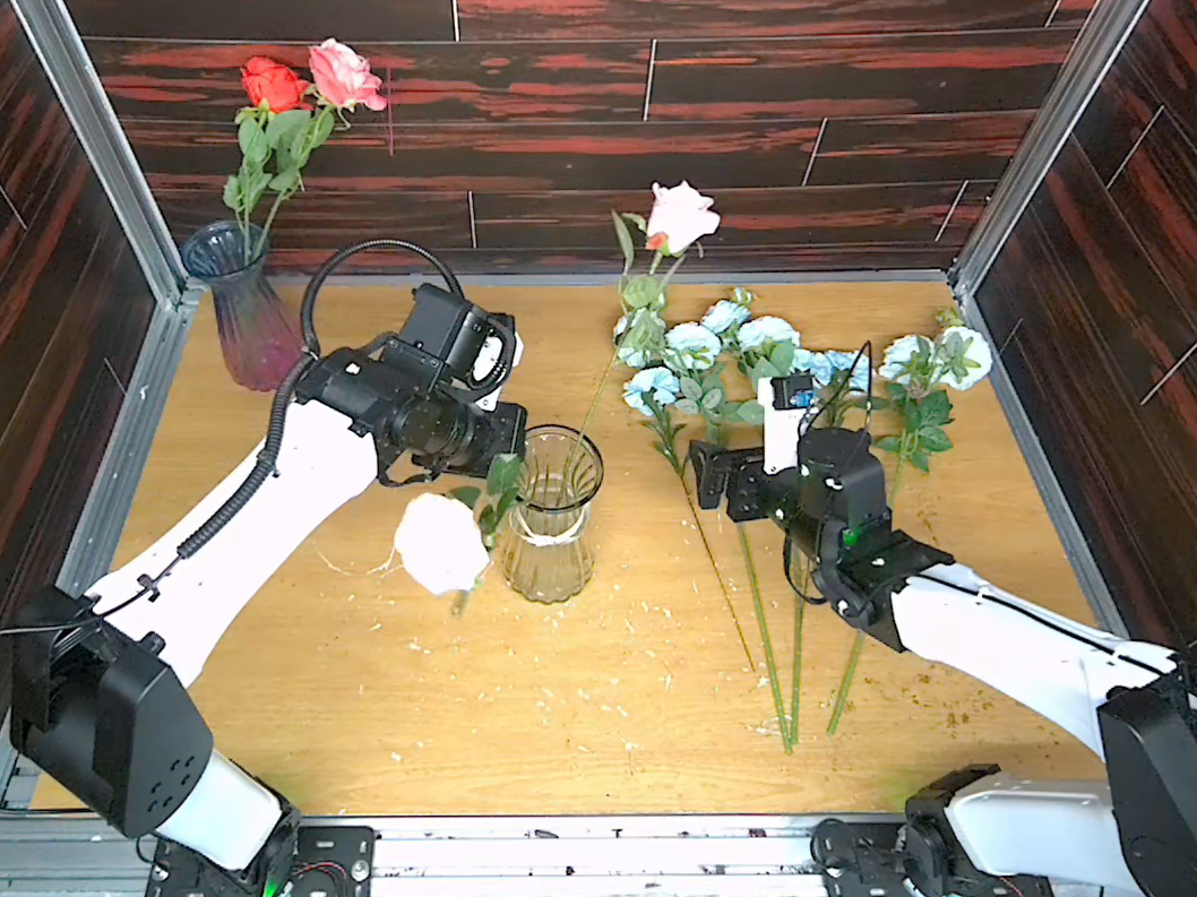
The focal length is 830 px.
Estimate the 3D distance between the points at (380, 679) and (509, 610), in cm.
15.2
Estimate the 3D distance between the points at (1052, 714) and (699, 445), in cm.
38.8
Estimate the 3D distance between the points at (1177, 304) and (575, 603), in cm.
69.7
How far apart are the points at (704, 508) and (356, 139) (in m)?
0.629
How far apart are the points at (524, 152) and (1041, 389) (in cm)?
74.6
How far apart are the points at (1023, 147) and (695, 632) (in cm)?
75.0
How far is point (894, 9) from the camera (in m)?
0.922
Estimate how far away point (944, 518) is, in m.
0.980
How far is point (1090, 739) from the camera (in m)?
0.487
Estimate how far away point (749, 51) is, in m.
0.960
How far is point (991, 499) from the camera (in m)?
0.999
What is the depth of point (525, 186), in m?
1.097
